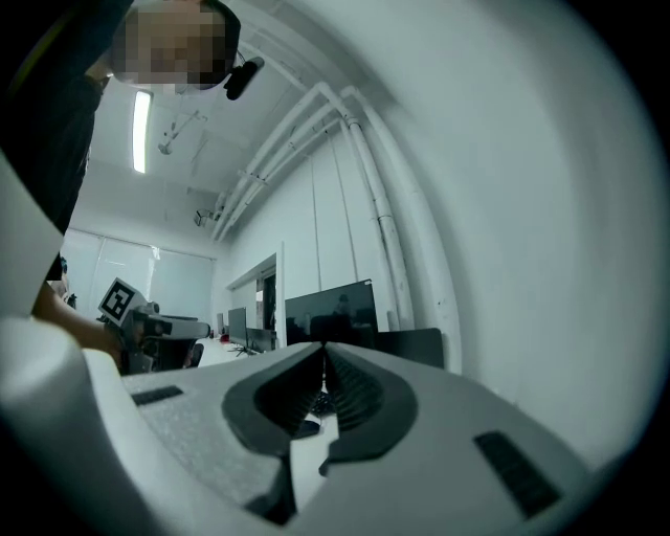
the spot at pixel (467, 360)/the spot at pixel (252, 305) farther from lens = spot at pixel (252, 305)
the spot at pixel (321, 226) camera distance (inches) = 46.6
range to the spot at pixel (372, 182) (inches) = 33.6
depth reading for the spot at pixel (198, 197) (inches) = 99.8
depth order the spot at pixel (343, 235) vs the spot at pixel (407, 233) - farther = spot at pixel (343, 235)
